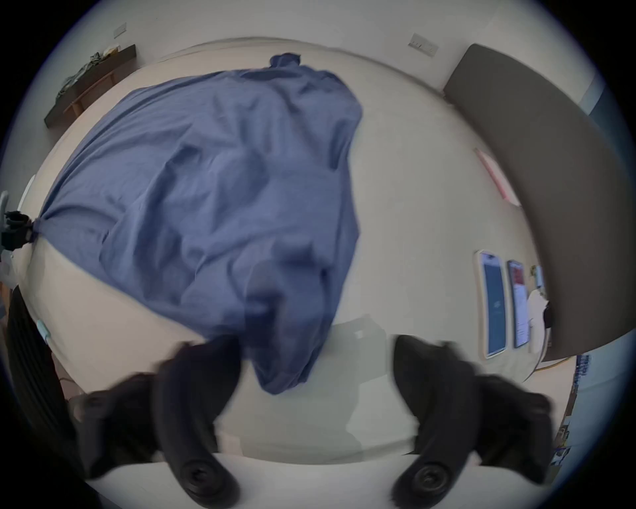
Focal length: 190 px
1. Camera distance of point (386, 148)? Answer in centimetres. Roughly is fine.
24 cm
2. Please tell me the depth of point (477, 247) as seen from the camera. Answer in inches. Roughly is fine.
9 in
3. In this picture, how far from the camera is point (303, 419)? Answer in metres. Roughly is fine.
0.11 m
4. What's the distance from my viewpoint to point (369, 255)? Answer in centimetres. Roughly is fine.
17 cm
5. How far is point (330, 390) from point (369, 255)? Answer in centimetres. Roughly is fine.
12 cm
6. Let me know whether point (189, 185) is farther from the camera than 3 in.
yes
